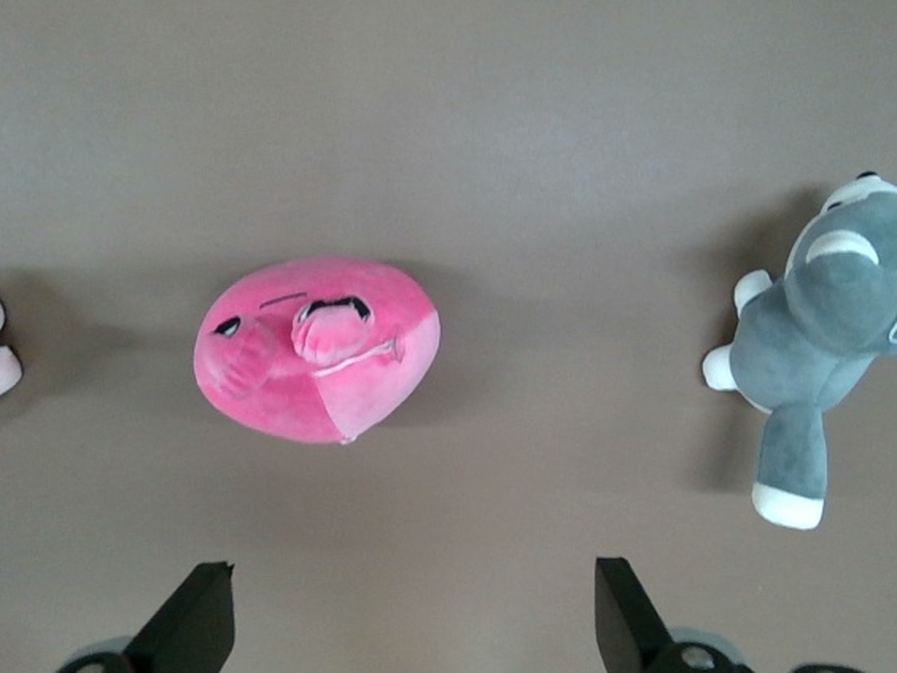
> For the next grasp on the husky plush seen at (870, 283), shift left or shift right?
right
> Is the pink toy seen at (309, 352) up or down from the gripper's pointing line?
up
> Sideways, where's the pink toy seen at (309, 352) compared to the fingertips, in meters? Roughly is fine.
left: 0.08 meters
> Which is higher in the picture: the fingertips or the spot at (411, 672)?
the fingertips
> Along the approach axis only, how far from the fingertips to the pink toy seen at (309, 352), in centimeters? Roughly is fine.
21 centimeters
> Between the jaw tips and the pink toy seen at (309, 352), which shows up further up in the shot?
the pink toy seen at (309, 352)
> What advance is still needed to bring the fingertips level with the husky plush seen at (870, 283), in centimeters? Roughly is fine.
24 centimeters
